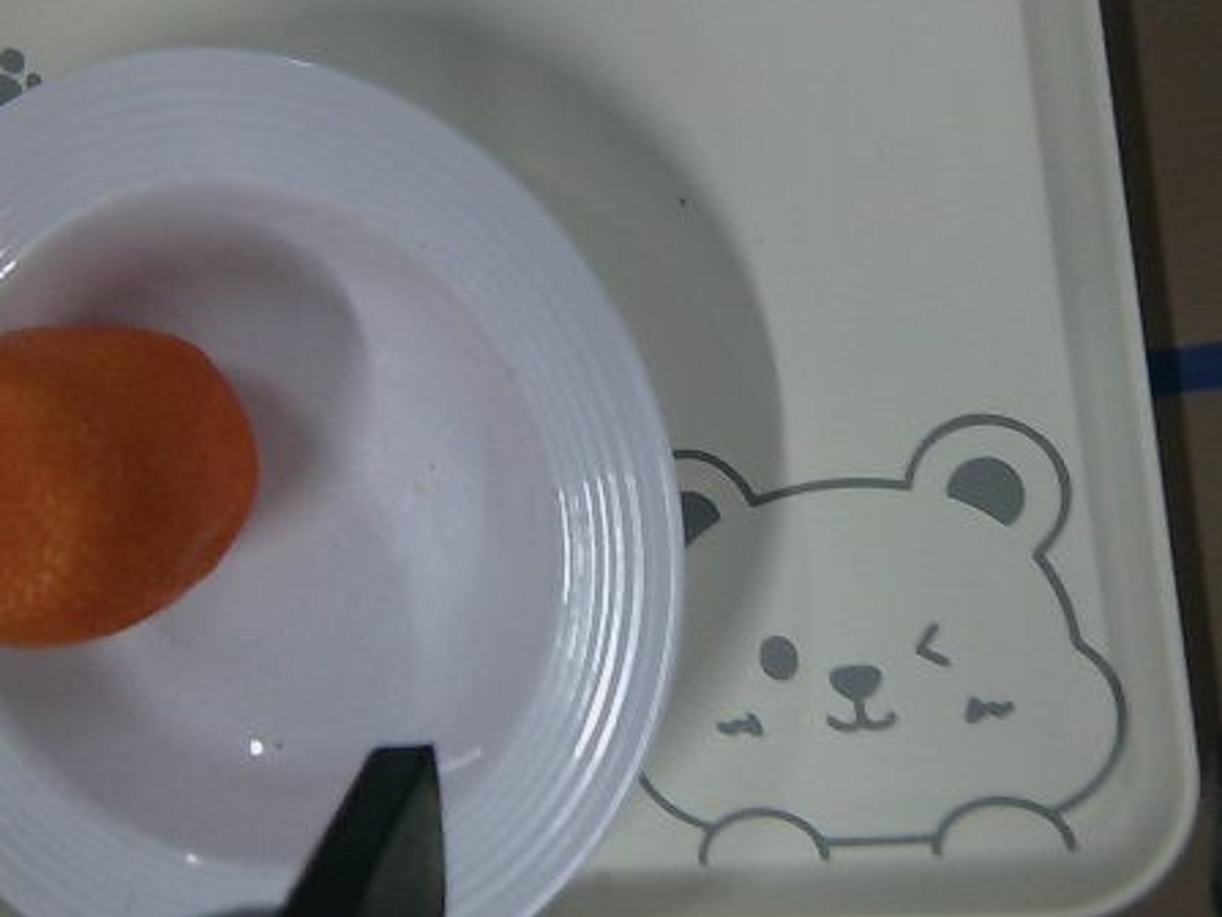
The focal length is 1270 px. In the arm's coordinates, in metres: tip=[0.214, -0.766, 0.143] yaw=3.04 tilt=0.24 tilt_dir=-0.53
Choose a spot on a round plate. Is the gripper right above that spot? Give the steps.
Round plate: pixel (451, 574)
Where the gripper would land: (902, 556)
Offset right in the picture ≈ -0.109 m
Offset up in the picture ≈ -0.008 m
Picture right, in the arm's axes = (cos(yaw), sin(yaw)) = (cos(3.04), sin(3.04)) = (-0.995, 0.101)
Picture up, in the arm's axes = (-sin(yaw), cos(yaw)) = (-0.101, -0.995)
Move = offset right · picture right + offset up · picture up = -0.109 · (-0.995, 0.101) + (-0.008) · (-0.101, -0.995) = (0.109, -0.003) m
Goal = tip + move = (0.214, -0.766) + (0.109, -0.003) = (0.323, -0.769) m
Distance to move = √(0.109² + (-0.003)²) = 0.109 m
Lined up (within 0.02 m)? 0.109 ≥ 0.02, so no
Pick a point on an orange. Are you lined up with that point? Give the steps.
Orange: pixel (69, 470)
Where the gripper would land: (902, 556)
Offset right in the picture ≈ -0.153 m
Offset up in the picture ≈ 0.028 m
Picture right, in the arm's axes = (cos(yaw), sin(yaw)) = (cos(3.04), sin(3.04)) = (-0.995, 0.101)
Picture up, in the arm's axes = (-sin(yaw), cos(yaw)) = (-0.101, -0.995)
Move = offset right · picture right + offset up · picture up = -0.153 · (-0.995, 0.101) + 0.028 · (-0.101, -0.995) = (0.149, -0.043) m
Goal = tip + move = (0.214, -0.766) + (0.149, -0.043) = (0.363, -0.809) m
Distance to move = √(0.149² + (-0.043)²) = 0.155 m
Lined up (within 0.02 m)? 0.155 ≥ 0.02, so no
